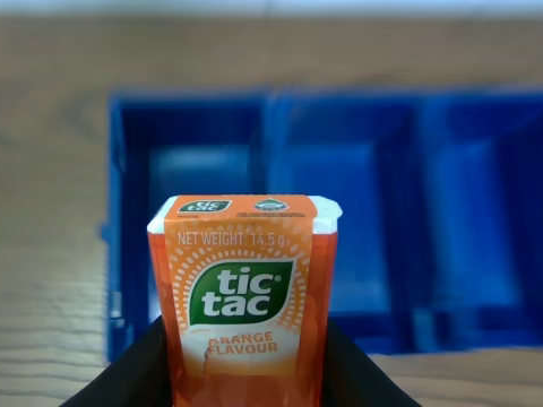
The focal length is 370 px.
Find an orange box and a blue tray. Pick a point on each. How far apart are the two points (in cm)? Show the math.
Orange box: pixel (242, 247), depth ≈ 7.2 cm
Blue tray: pixel (468, 270), depth ≈ 29.0 cm
Offset across the image ≈ 18.8 cm
Depth offset = 29.0 − 7.2 = 21.8 cm
Distance = √(offset across the image² + depth offset²) = √(18.8² + 21.8²) = 28.8 cm
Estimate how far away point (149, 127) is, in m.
0.253
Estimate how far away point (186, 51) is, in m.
0.318
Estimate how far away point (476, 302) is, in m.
0.285
